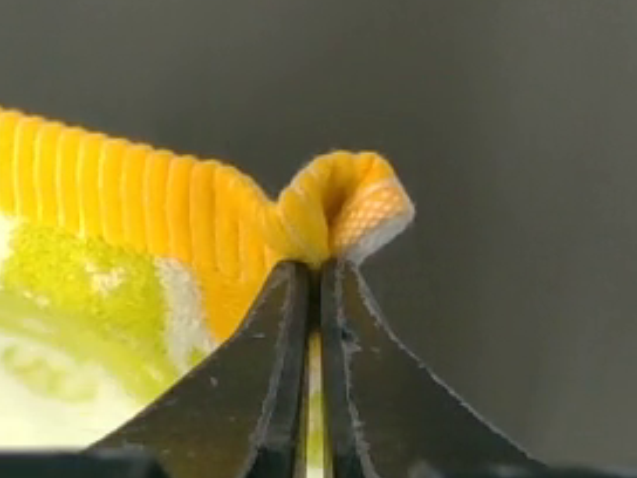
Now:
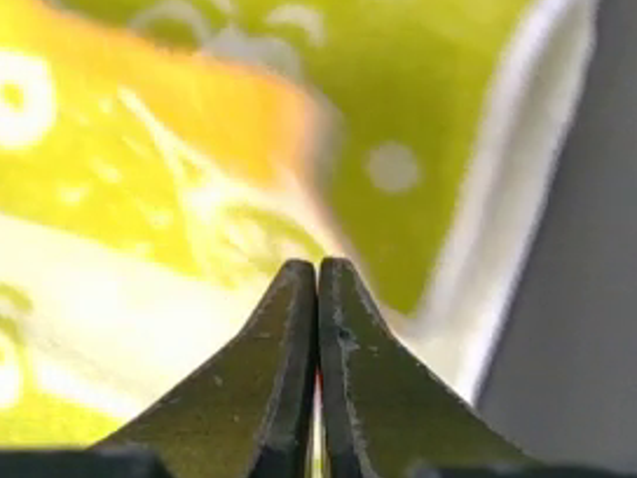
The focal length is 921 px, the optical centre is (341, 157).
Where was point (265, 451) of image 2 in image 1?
on the gripper
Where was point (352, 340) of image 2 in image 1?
on the gripper
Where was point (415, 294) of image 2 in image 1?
out of view
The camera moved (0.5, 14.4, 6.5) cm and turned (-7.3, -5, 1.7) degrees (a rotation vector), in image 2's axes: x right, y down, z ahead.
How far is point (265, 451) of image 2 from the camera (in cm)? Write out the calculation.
Match in image 1: it moves with the camera, so can't triangulate
Estimated depth ~ 7.5 cm
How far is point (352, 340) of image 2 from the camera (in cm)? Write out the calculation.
Match in image 1: it moves with the camera, so can't triangulate
Estimated depth ~ 10.6 cm
